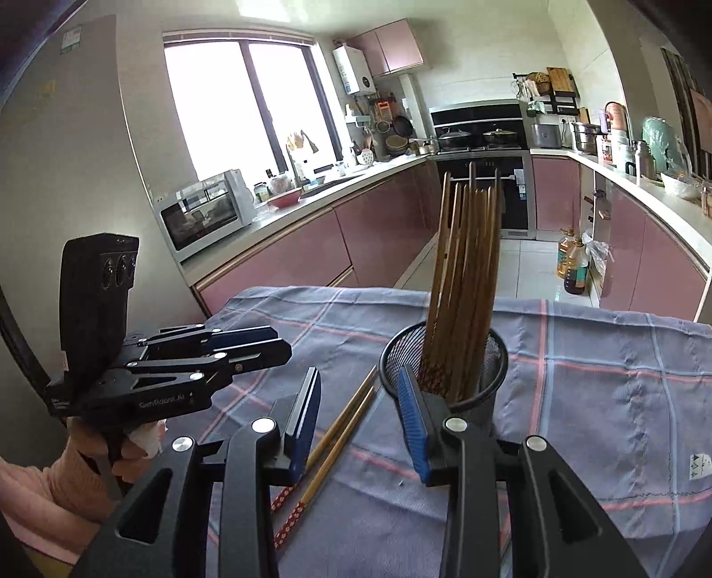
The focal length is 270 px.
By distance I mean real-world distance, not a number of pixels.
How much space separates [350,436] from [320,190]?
1528mm

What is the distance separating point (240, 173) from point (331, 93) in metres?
1.61

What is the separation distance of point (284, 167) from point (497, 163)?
1.63 m

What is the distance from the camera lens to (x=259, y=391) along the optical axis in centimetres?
32.7

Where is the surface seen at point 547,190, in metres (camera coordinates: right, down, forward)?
(1.486, -0.920, 1.619)

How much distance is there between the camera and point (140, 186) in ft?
1.48

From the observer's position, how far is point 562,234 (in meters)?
1.74

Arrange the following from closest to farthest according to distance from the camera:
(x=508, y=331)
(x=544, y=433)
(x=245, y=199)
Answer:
(x=544, y=433) < (x=508, y=331) < (x=245, y=199)

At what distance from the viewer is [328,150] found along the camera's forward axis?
6.911 ft

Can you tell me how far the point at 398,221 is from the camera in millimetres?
1741

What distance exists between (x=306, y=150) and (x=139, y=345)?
1587 millimetres

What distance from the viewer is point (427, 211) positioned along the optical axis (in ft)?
7.22

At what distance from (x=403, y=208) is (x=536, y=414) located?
1790 millimetres

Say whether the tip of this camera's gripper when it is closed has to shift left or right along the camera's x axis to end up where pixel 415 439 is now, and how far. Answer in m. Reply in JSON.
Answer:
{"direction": "right", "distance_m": 0.017}

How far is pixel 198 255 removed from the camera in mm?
849

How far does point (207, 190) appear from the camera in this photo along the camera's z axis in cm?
82.2

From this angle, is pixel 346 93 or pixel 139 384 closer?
pixel 139 384

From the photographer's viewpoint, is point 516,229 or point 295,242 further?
point 516,229

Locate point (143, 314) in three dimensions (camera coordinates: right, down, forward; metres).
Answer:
(-0.512, 0.017, 0.506)

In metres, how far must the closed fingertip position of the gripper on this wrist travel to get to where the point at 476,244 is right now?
0.13

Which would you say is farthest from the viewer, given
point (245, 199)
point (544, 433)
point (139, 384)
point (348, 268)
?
point (348, 268)

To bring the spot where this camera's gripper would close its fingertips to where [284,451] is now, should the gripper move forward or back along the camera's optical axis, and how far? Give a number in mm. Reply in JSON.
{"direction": "back", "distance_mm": 58}

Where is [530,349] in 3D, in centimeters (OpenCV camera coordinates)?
(18.9, 4.6, 25.4)

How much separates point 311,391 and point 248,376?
0.30 m

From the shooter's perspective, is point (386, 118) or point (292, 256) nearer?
point (292, 256)

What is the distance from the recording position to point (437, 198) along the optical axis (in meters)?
2.20

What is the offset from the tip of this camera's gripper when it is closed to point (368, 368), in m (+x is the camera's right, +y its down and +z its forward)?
(0.011, 0.035, 0.187)
